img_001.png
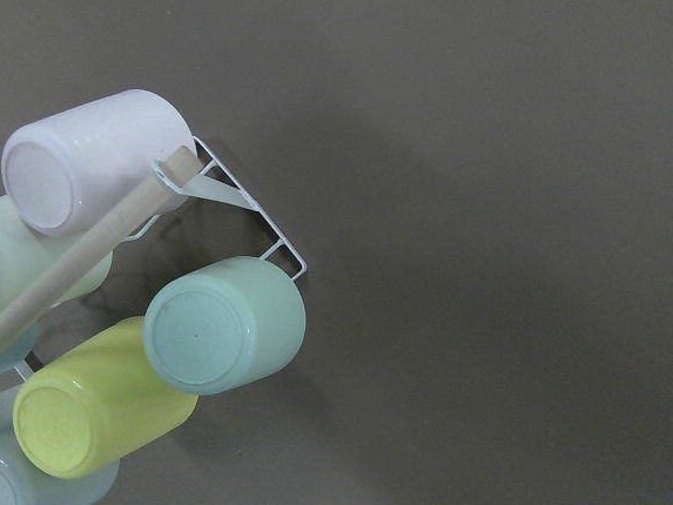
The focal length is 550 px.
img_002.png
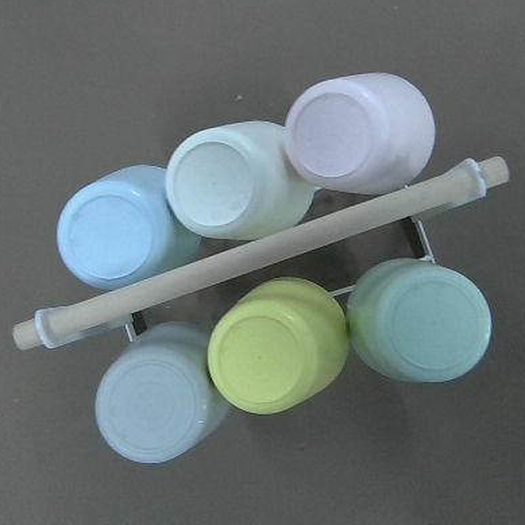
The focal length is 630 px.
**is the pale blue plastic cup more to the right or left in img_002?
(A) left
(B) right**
B

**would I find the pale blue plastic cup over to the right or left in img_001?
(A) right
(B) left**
B

